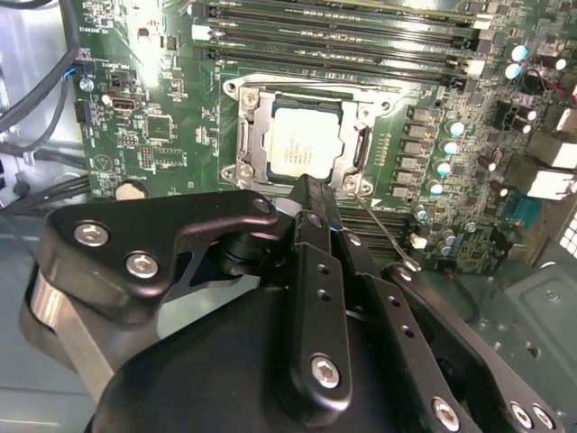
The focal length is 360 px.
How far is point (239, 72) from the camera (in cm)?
21.3
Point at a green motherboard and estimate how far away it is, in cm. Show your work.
Location: (407, 103)
Endpoints: (83, 136), (534, 136)
Apparent size = 534 - 83 = 451 px
Actual size: about 29.4 cm
Depth = focal length * actual size / apparent size = 360 * 29.4 / 451 = 23.5 cm
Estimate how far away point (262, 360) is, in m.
0.068
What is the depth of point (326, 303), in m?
0.080
